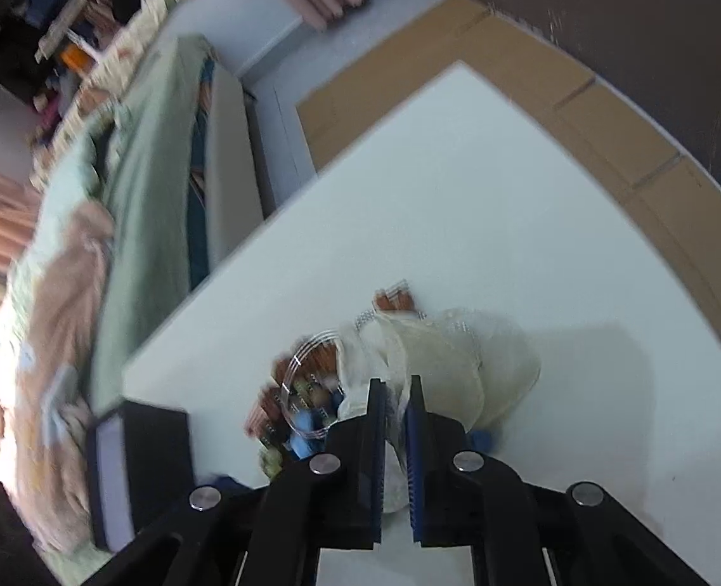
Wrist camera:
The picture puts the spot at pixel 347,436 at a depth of 96 millimeters.
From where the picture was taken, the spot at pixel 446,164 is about 204 millimeters away.
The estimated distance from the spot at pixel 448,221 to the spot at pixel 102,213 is 665 millimeters.
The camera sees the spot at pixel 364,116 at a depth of 995 millimeters.
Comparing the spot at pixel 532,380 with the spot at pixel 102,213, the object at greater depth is the spot at pixel 102,213.
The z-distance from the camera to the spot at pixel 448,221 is 193 millimeters.
